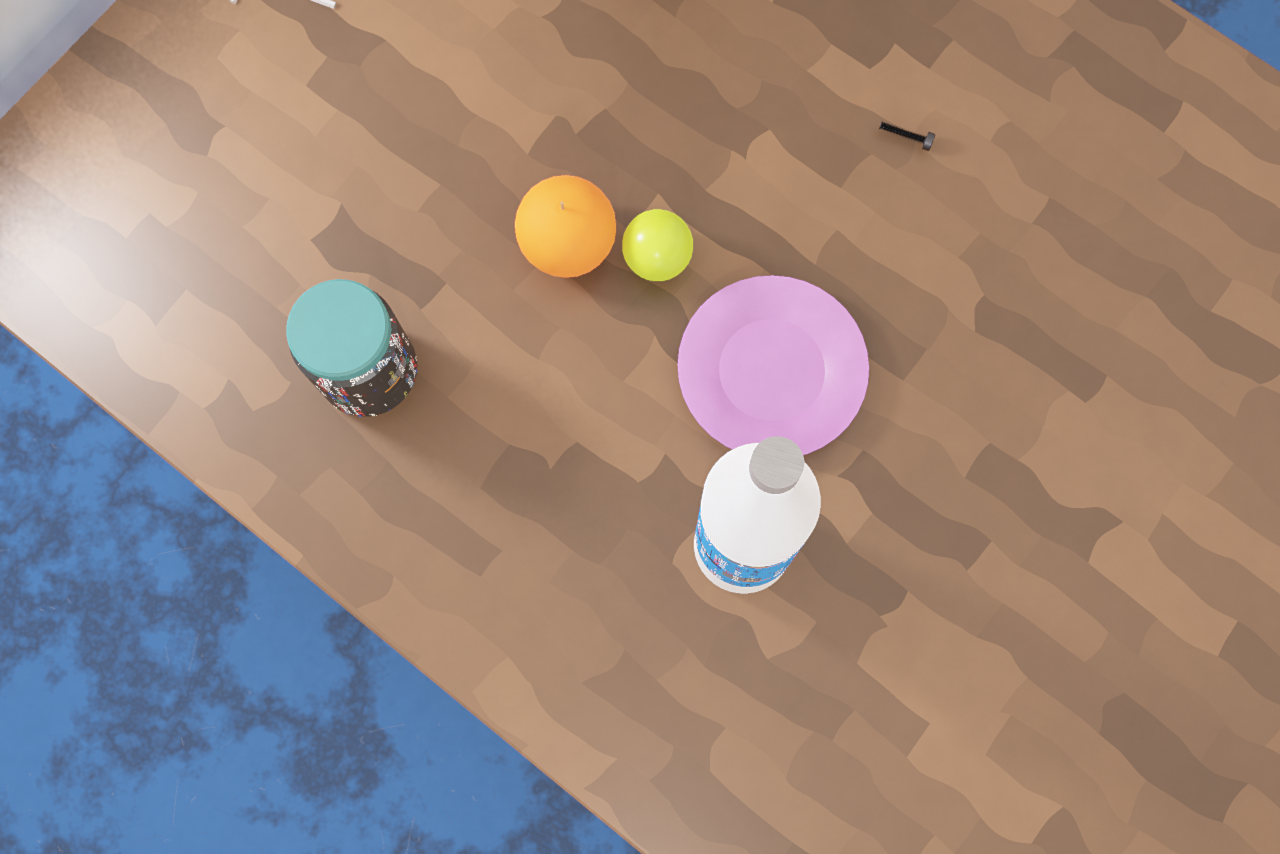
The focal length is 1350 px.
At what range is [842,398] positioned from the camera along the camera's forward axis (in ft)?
3.50

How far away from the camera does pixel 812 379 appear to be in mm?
1078

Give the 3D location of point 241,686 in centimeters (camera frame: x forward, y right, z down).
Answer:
(183.2, -54.0, 35.2)

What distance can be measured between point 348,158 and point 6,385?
1.06 m

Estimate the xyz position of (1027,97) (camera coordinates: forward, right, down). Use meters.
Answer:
(1.139, 0.327, -0.278)

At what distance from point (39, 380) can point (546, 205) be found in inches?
47.17

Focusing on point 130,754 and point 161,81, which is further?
point 130,754

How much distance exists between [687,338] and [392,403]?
23.9 centimetres

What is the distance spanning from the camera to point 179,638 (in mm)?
1848

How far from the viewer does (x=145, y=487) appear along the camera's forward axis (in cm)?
189.9

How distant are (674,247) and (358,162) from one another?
11.21 inches

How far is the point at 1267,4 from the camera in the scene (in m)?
2.06

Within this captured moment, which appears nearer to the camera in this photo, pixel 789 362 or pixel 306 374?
pixel 306 374

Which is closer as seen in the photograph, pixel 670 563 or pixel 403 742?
pixel 670 563

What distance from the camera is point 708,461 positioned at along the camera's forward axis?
1.07m

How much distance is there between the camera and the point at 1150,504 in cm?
105.6

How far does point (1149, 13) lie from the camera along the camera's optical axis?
1.16 meters
